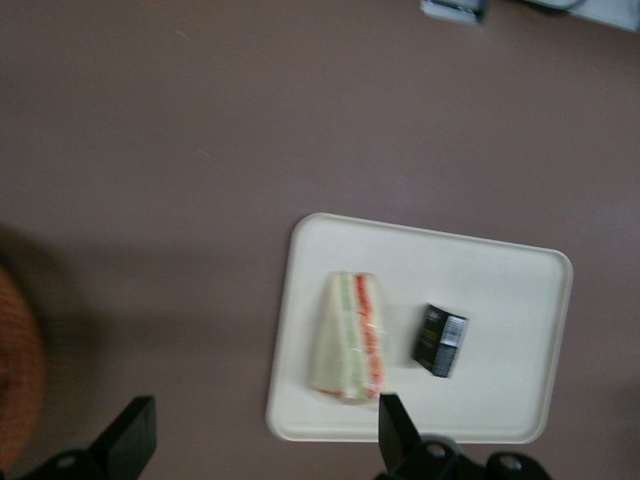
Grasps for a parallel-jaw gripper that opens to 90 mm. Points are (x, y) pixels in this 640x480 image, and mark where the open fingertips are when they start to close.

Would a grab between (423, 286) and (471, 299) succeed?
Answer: No

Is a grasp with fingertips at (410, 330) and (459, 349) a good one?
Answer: Yes

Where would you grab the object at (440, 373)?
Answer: [[424, 374], [447, 303]]

